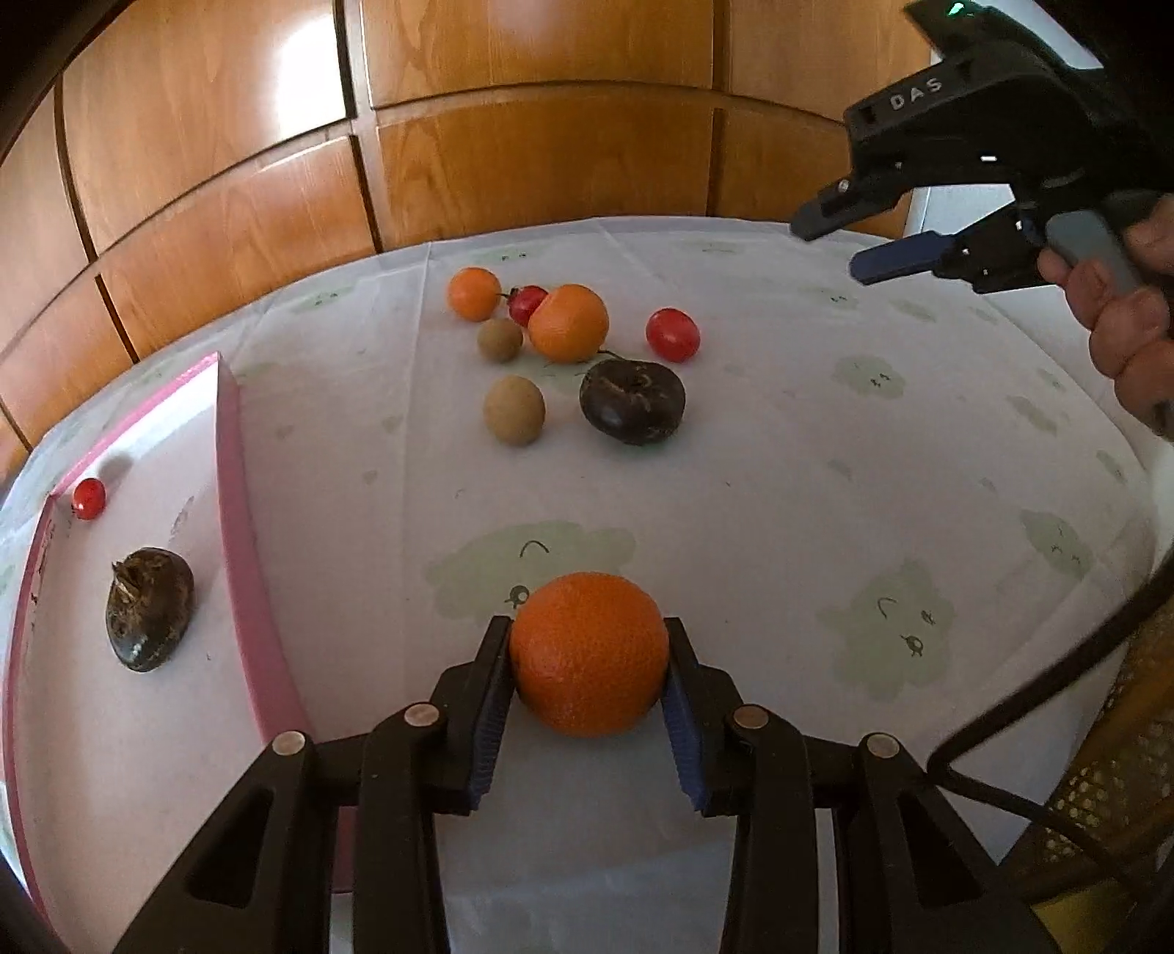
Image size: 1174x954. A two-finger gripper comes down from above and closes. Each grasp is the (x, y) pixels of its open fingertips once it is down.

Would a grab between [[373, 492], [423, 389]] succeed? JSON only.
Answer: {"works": false, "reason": "misses"}

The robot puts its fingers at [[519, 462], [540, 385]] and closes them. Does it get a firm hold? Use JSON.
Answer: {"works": true}

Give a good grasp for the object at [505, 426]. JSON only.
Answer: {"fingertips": [[491, 476], [536, 376]]}

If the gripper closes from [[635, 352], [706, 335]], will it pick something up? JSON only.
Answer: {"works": true}

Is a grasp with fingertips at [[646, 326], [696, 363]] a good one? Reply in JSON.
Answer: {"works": true}

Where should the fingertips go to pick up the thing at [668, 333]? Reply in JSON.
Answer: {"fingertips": [[631, 325], [717, 363]]}

